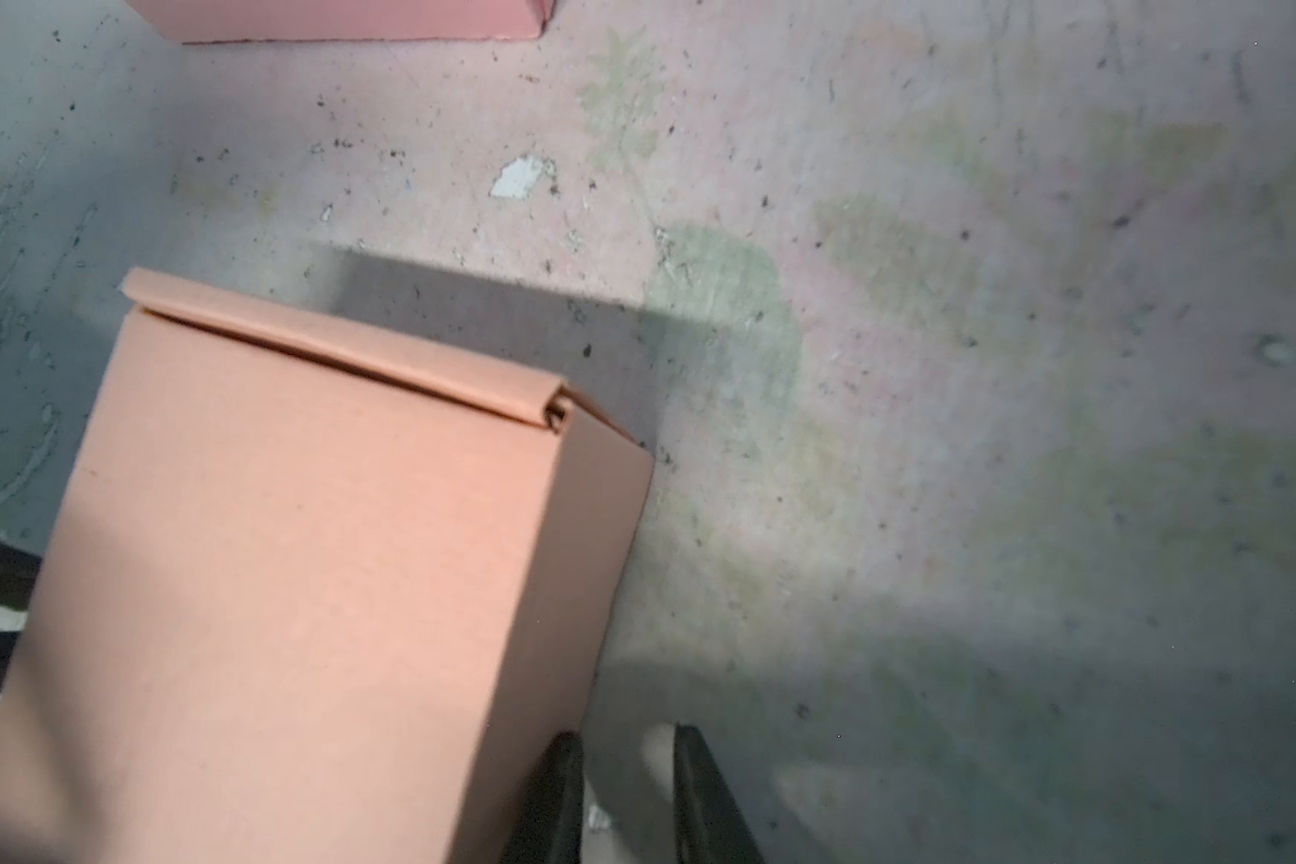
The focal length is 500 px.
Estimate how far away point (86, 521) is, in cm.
9.9
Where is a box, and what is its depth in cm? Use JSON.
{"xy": [306, 657], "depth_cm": 8.1}
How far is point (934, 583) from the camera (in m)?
0.09
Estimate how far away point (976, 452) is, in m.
0.09
